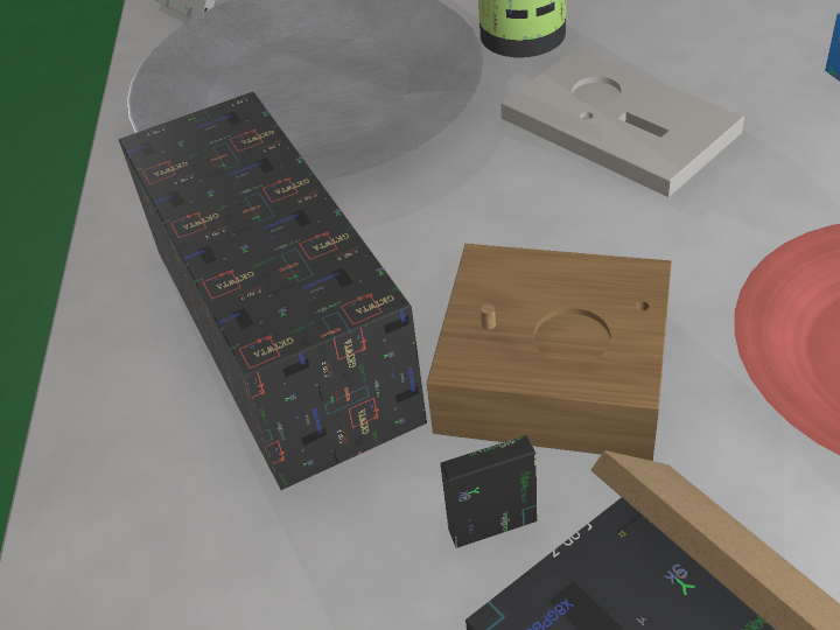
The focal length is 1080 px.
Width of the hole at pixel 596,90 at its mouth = 0.033 metres
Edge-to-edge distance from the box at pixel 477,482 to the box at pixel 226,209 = 0.063 metres
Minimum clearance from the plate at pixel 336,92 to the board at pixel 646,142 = 0.019 metres
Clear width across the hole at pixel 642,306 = 0.007 metres
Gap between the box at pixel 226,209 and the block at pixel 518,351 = 0.004 metres
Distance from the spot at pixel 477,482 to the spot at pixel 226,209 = 0.199 metres
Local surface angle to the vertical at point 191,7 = 38°
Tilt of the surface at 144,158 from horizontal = 0°
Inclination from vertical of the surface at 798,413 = 68°
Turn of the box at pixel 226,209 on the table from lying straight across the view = 63°
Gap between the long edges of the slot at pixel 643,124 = 0.009 metres
